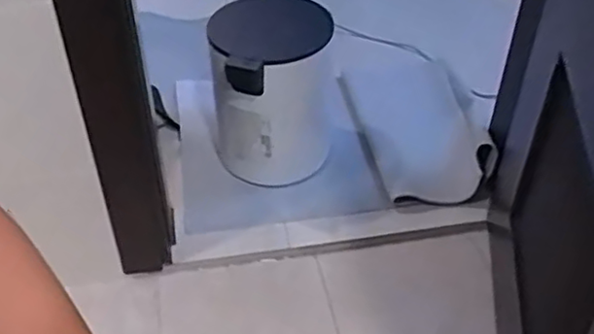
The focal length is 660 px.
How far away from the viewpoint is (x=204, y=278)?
1.219 m

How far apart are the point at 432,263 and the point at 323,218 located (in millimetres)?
219

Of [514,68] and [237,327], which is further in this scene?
[514,68]

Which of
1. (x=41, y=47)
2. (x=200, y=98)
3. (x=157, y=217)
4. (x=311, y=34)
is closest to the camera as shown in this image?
(x=41, y=47)

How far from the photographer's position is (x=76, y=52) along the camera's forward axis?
87.9cm

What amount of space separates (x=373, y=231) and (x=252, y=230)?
9.33 inches

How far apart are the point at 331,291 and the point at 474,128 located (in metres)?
0.490

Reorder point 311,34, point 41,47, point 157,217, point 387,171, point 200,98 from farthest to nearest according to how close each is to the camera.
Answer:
point 200,98 > point 387,171 > point 311,34 > point 157,217 > point 41,47

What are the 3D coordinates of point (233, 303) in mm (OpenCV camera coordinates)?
(-114, 245, 1186)

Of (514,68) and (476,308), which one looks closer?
(476,308)

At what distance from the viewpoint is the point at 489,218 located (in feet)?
4.428

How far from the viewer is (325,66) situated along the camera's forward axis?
1646 millimetres

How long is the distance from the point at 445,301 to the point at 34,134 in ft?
2.513

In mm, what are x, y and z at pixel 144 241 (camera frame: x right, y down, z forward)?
(-274, 134, 1164)

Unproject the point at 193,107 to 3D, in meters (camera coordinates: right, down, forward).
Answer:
(-0.249, -0.145, 1.569)

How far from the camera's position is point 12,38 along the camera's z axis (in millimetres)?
874

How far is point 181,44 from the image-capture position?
174.5 centimetres

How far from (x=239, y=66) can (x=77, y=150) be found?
12.78 inches

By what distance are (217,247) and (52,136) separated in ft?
1.353

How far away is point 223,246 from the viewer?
1270 millimetres

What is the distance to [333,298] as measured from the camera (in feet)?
3.938

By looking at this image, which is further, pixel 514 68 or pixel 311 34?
pixel 514 68

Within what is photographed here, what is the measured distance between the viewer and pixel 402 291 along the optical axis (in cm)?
123.0
